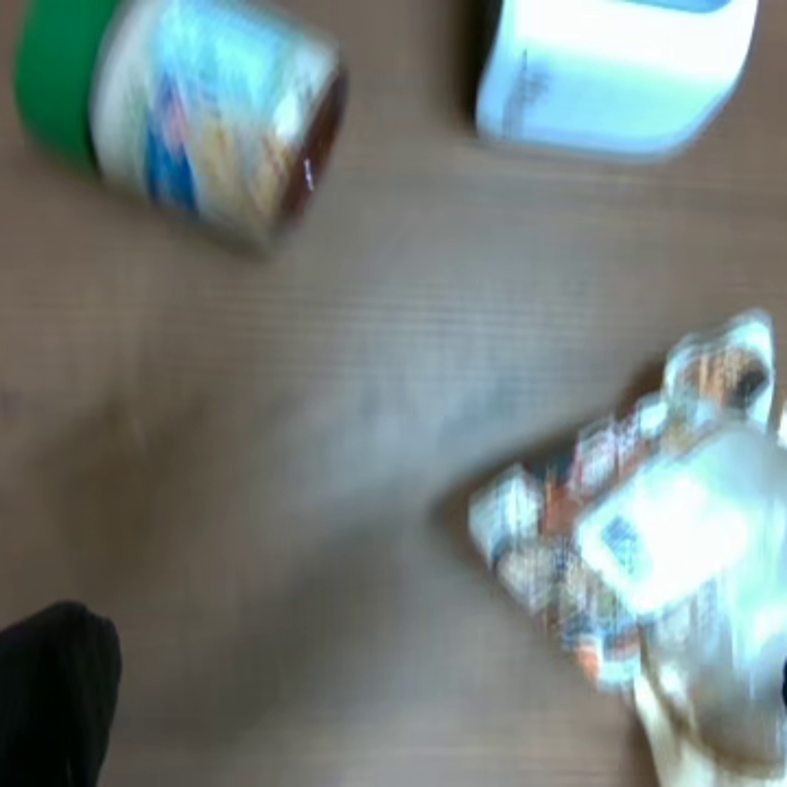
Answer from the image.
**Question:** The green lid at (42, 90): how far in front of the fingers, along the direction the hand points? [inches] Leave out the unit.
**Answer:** 6.3

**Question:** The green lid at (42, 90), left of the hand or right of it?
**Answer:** left

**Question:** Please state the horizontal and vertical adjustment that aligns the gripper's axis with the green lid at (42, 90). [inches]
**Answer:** left by 4.8, up by 2.4

